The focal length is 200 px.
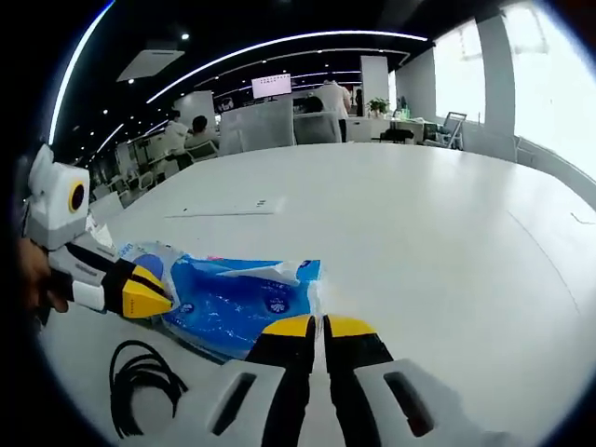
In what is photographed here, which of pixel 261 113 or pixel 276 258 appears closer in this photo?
pixel 276 258

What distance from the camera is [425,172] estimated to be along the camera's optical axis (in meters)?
0.458

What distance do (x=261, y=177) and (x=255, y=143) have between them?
2.032 feet

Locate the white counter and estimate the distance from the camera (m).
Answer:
(438, 233), 0.246 m

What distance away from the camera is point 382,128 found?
2.787m

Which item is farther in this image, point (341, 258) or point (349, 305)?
point (341, 258)

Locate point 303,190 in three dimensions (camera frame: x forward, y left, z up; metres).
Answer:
(0.404, 0.025, 0.077)

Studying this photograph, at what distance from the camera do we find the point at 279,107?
922 millimetres

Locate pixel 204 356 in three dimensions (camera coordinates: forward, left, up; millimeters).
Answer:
(129, 100, -116)

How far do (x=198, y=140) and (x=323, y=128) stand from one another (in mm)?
1953

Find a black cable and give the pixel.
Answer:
[140, 384]

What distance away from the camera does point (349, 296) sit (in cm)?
18.2

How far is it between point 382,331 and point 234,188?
45.8cm

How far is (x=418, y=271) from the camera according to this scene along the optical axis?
19.6 centimetres

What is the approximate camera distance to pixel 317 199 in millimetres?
363

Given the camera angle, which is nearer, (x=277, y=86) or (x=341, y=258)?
(x=341, y=258)

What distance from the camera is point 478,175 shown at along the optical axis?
446 millimetres

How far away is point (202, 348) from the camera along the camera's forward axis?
12.5 centimetres

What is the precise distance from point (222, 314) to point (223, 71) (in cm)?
635.3
